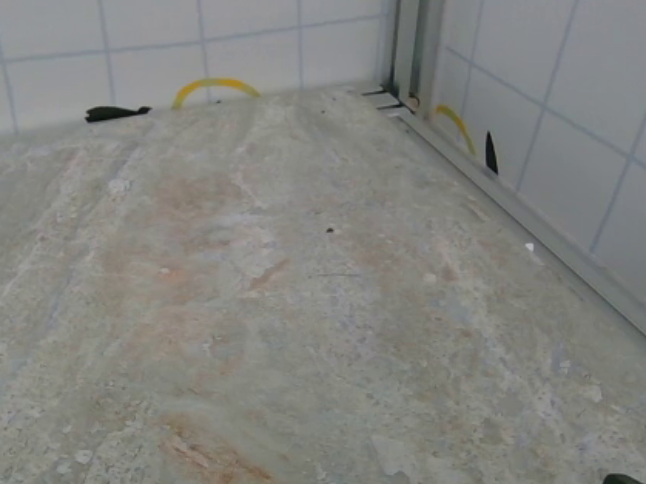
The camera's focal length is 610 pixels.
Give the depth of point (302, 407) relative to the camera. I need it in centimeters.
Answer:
22.6 centimeters
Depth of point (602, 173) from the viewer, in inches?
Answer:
14.6 inches
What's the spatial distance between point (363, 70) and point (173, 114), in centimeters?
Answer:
18.0 centimeters
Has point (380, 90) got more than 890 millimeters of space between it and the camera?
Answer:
nope
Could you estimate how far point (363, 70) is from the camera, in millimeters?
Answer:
531 millimeters
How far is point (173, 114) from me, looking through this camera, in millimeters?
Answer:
434 millimeters
